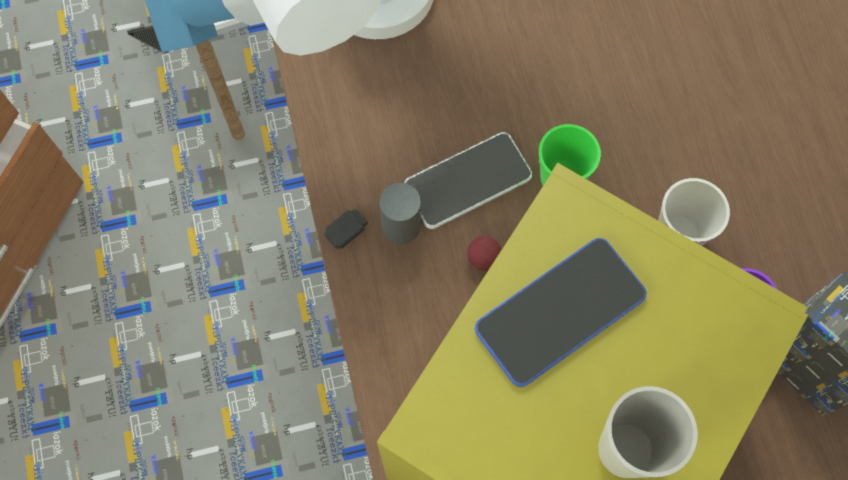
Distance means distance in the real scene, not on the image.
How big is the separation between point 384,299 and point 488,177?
18.9 cm

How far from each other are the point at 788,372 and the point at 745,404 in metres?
0.302

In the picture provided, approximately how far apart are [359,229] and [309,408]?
95.4cm

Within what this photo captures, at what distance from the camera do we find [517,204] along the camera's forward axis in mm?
1240

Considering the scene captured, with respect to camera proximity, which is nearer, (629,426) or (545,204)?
(629,426)

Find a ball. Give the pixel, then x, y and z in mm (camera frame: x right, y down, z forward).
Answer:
(483, 252), at (66, 14, 1180)

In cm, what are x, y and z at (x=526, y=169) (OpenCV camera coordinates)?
(12.0, -8.3, 124.5)

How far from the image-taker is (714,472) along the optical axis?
0.863 m

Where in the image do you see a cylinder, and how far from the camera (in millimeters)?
[400, 213], 1150 millimeters

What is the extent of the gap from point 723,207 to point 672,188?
0.194 feet

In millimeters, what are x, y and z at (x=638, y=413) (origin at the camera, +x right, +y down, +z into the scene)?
(169, 137, 839)

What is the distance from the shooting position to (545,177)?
3.940 ft

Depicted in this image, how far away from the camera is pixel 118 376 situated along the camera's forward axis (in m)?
2.111

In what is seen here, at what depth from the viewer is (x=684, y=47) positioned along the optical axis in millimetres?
1306

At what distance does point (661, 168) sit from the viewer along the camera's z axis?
1.255 m

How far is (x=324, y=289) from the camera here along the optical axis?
2.170m

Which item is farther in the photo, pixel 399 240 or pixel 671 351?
pixel 399 240

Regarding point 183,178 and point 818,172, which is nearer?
point 818,172

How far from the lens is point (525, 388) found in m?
0.884
